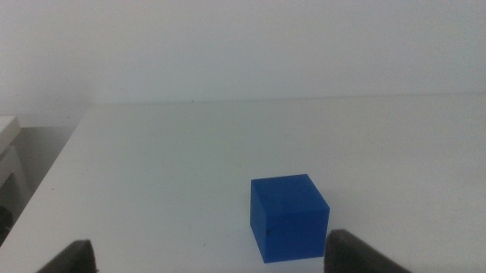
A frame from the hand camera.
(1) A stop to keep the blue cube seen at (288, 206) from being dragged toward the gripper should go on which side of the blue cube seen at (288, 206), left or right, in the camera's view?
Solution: Left
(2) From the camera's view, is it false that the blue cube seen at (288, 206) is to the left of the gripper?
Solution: Yes
